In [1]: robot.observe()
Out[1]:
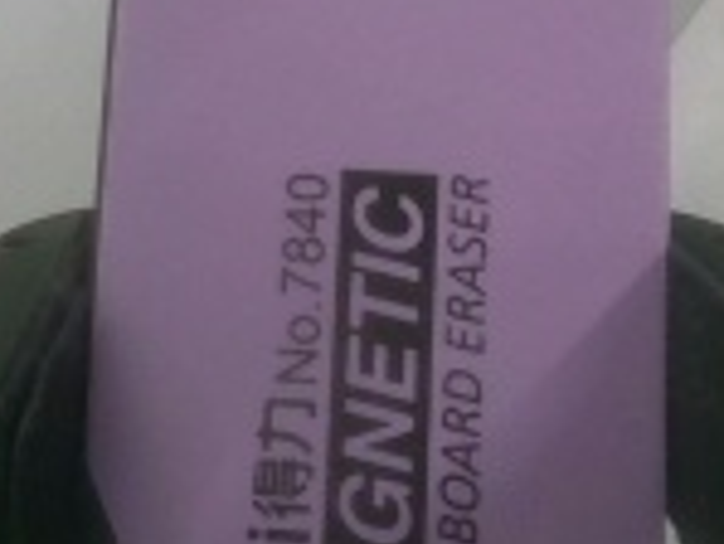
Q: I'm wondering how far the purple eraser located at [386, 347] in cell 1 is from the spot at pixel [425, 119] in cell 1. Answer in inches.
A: 0.7
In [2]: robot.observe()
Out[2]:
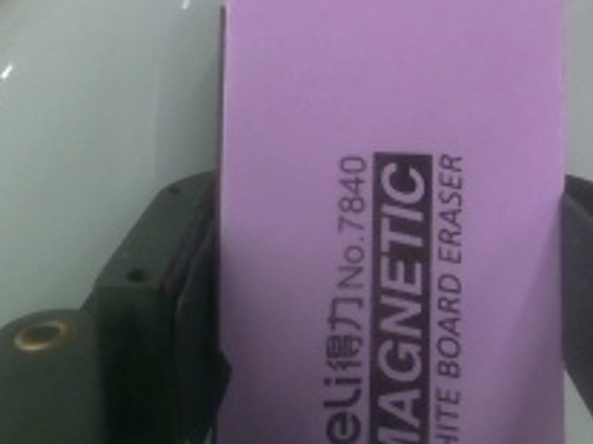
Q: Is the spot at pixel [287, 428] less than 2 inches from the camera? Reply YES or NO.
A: NO
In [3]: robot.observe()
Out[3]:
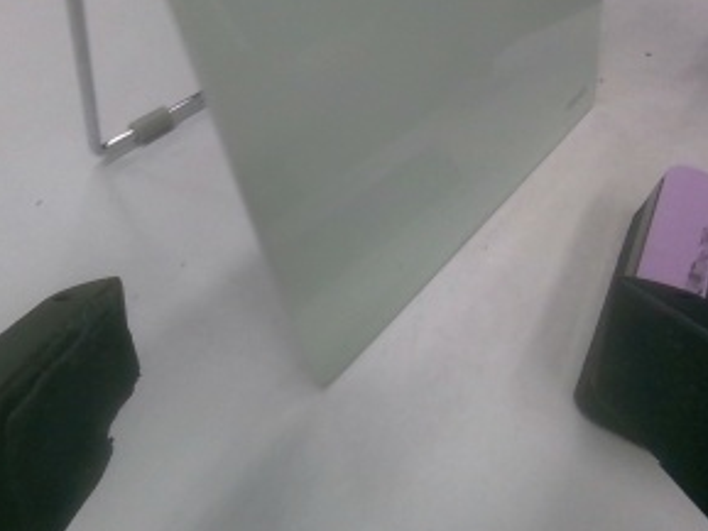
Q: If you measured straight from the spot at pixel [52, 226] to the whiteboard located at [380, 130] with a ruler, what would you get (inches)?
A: 5.4
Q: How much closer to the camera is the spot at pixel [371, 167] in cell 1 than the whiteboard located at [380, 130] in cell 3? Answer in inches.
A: 2.8
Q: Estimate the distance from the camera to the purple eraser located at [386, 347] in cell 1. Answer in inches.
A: 3.2
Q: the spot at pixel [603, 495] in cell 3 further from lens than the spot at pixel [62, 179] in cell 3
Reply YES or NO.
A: NO
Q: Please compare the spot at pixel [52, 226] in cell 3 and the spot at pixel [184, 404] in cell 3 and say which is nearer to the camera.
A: spot at pixel [184, 404] in cell 3
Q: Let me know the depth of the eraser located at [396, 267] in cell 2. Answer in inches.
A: 3.2
